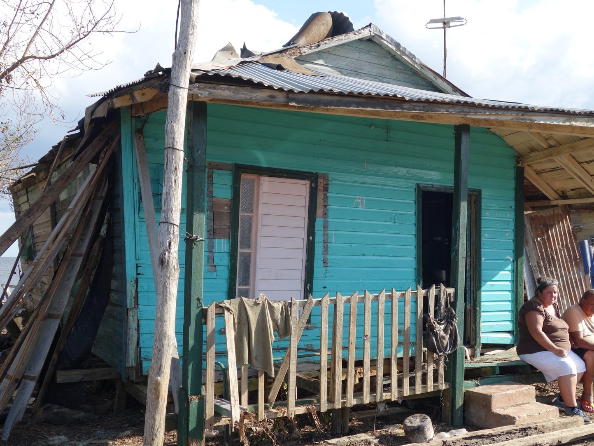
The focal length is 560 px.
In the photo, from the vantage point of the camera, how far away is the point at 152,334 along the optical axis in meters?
5.87

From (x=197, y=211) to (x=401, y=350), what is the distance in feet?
12.8

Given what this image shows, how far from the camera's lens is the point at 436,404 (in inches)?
260

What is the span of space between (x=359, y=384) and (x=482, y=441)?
1771 millimetres

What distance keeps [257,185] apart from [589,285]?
18.0 feet

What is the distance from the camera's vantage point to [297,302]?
4.89m

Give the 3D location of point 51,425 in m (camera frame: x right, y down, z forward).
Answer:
(-2.60, 2.14, 6.14)

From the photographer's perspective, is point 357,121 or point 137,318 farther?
point 357,121

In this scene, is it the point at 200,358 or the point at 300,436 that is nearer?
the point at 200,358

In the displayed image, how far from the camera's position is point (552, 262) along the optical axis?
29.4 ft

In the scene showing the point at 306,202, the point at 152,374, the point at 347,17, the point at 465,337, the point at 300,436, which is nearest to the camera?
the point at 152,374

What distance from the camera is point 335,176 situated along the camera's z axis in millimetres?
6984

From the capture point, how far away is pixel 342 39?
918 centimetres

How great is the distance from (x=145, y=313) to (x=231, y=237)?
1.21 metres

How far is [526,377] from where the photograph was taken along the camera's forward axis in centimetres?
691

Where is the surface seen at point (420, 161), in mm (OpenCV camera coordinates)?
(1693, -835, 7595)

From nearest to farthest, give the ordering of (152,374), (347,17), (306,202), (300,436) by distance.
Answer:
(152,374)
(300,436)
(306,202)
(347,17)

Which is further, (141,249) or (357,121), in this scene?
(357,121)

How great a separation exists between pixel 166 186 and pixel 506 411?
4166 millimetres

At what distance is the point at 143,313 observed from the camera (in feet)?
19.3

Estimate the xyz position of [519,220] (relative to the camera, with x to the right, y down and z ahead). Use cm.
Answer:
(340, -4, 843)

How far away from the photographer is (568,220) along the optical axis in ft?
30.7

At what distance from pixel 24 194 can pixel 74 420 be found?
272 inches
